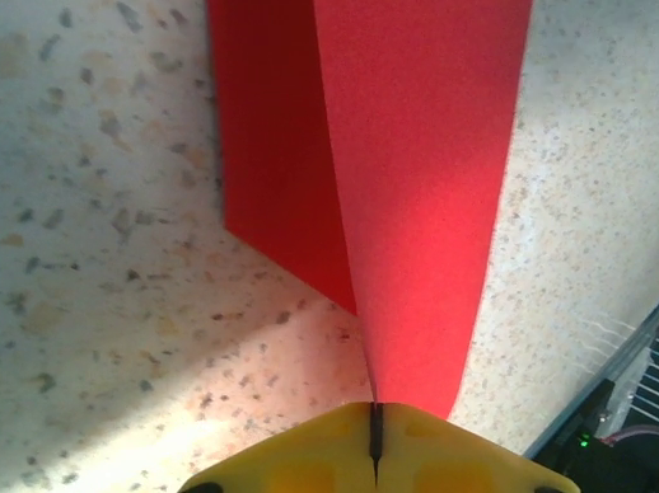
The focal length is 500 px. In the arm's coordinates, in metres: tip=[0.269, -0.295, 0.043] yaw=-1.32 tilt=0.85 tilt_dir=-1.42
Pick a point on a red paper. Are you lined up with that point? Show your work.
Red paper: pixel (368, 61)
Going straight down, the gripper lands at: (273, 353)
Error right in the image ≈ 0.028 m
Error up in the image ≈ 0.059 m
Image right, in the arm's axes = (cos(yaw), sin(yaw)) = (cos(-1.32), sin(-1.32)) = (0.248, -0.969)
Image up, in the arm's axes = (-sin(yaw), cos(yaw)) = (0.969, 0.248)
Move = error right × image right + error up × image up = 0.028 × (0.248, -0.969) + 0.059 × (0.969, 0.248) = (0.064, -0.013) m
Goal = tip + move = (0.269, -0.295) + (0.064, -0.013) = (0.333, -0.308) m
Distance to move = √(0.064² + (-0.013)²) = 0.065 m
Lined up (within 0.02 m)? 0.065 ≥ 0.02, so no
